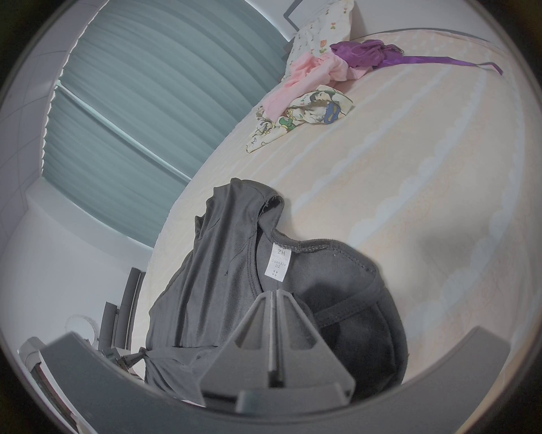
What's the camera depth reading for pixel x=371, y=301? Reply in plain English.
Along the camera's viewing axis, pixel x=371, y=301 is 7.5 cm out.

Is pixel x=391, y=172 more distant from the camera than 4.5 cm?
Yep

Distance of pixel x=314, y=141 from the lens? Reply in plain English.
From the viewpoint of this photo, pixel x=314, y=141 is 21.1 cm away.

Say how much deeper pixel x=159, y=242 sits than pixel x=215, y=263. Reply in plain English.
Seen from the camera, pixel x=159, y=242 lies further off than pixel x=215, y=263 by about 65.6 cm.

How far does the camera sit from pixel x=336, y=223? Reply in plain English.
The estimated depth of pixel x=336, y=223 from the camera is 12.7 cm.

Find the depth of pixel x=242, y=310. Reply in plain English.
The distance from the camera to pixel x=242, y=310 comes out to 14.3 cm.

